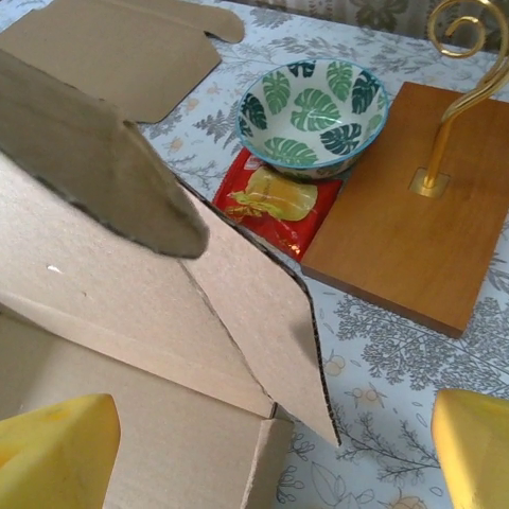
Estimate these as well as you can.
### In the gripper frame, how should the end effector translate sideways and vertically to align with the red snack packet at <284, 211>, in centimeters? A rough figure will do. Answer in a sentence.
In the end effector's frame, pointing the fingers straight at the red snack packet at <284, 211> calls for a shift of 1 centimeter to the right and 4 centimeters down.

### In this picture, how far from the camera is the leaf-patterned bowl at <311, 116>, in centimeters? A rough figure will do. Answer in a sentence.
Seen from the camera, the leaf-patterned bowl at <311, 116> lies at a depth of 38 centimeters.

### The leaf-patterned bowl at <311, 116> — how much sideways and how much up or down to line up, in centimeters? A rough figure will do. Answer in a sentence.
The in-plane displacement between the gripper axis and the leaf-patterned bowl at <311, 116> amounts to 4 centimeters to the right and 3 centimeters up.

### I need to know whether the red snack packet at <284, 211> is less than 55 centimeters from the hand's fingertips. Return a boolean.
true

